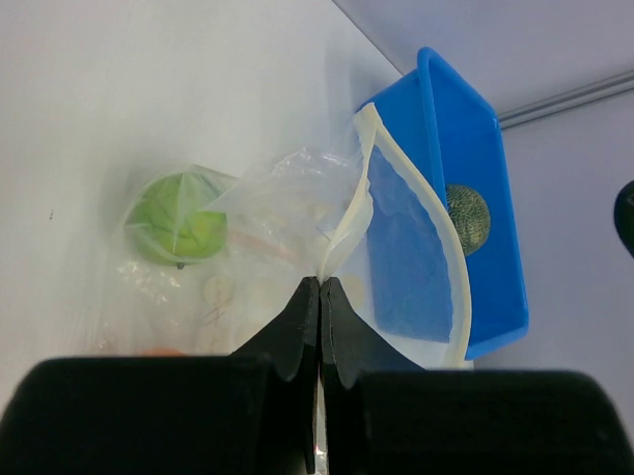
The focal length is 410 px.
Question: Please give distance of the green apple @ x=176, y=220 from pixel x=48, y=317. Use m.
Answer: 0.102 metres

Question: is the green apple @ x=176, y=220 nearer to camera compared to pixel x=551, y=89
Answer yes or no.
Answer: yes

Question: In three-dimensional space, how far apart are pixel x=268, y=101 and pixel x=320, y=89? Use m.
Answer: 0.106 metres

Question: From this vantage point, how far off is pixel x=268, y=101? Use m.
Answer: 0.452 metres

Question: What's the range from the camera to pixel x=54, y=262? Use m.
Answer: 0.267 metres

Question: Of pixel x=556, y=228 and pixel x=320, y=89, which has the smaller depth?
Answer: pixel x=320, y=89

